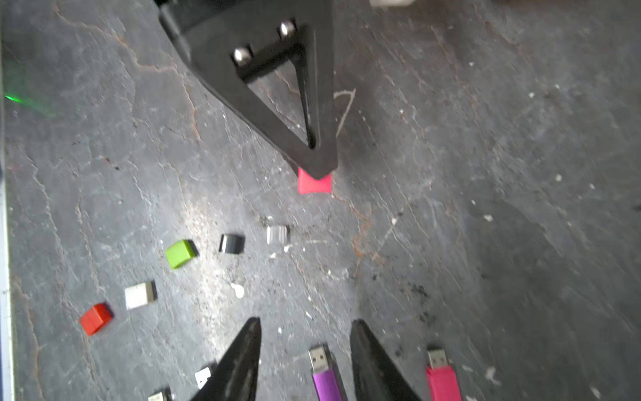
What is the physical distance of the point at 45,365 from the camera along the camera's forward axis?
0.18 m

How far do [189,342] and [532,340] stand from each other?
27.4 centimetres

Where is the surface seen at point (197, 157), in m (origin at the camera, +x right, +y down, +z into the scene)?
(-0.102, -0.037, 0.205)

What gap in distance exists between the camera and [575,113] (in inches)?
7.84

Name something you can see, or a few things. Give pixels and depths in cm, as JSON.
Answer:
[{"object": "pink cap", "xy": [314, 184], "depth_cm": 12.9}, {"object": "pink usb drive", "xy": [444, 379], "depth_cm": 17.1}]

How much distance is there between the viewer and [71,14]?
231mm

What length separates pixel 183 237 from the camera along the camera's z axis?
0.20m

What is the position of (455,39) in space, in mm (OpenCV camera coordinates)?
(138, -142, 212)

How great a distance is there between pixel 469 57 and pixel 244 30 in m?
0.22

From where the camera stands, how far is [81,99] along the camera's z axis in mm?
217

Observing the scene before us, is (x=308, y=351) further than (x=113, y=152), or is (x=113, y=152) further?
(x=113, y=152)

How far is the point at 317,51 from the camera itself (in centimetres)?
9.8

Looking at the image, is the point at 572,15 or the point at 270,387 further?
the point at 572,15

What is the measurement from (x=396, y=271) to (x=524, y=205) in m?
0.12

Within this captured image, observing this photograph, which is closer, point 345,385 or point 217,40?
point 217,40

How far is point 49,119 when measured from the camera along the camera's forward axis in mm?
215

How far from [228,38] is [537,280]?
0.26m

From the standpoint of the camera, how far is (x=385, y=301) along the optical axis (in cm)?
18.4
